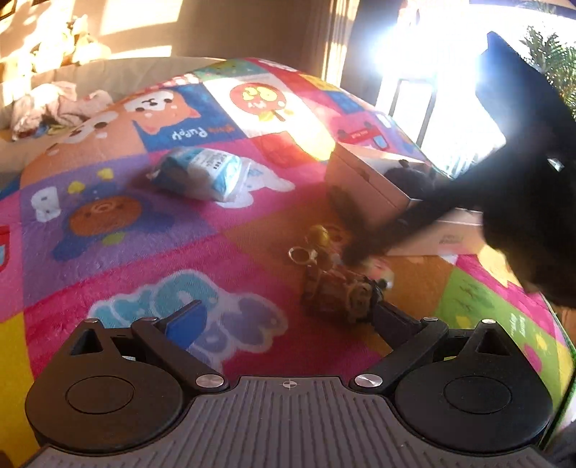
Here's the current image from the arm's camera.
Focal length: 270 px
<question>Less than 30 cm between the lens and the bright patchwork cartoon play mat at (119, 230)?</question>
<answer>yes</answer>
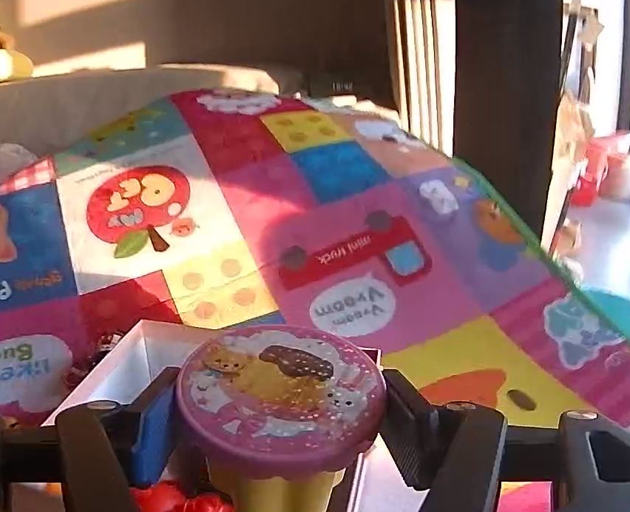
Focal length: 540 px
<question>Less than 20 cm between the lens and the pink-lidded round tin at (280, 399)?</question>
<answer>yes</answer>
